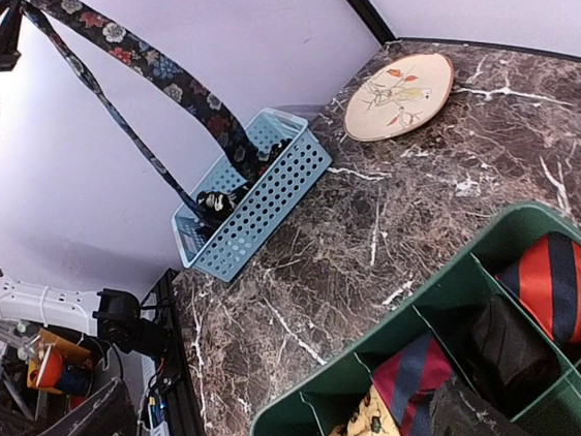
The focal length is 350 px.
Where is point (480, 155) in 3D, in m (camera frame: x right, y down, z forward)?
(0.225, -0.075, 0.375)

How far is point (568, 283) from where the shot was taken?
17.9 cm

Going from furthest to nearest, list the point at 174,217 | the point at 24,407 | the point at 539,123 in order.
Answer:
the point at 24,407, the point at 174,217, the point at 539,123

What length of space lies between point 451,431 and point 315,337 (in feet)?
1.07

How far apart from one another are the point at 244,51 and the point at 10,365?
391.2 centimetres

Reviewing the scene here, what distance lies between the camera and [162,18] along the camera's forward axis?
55.8 centimetres

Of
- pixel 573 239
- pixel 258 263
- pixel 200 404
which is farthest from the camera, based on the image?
pixel 258 263

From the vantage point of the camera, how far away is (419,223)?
1.274ft

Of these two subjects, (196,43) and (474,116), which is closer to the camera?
(474,116)

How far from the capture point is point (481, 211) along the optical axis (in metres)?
0.34

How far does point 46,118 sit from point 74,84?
0.285 feet

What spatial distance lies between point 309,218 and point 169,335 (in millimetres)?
328

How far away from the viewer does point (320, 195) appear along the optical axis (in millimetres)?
543

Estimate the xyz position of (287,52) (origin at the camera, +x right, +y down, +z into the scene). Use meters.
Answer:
(-0.004, -0.341, 0.675)

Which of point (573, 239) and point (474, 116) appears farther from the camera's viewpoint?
point (474, 116)

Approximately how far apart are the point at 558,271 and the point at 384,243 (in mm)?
233

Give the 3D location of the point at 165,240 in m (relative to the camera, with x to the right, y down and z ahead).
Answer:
(-0.272, 0.048, 0.741)

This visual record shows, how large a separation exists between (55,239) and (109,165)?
207mm

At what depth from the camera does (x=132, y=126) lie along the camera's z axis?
0.62m

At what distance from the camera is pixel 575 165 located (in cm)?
27.9

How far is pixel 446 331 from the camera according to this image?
25.5cm

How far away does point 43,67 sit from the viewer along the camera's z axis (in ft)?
1.66
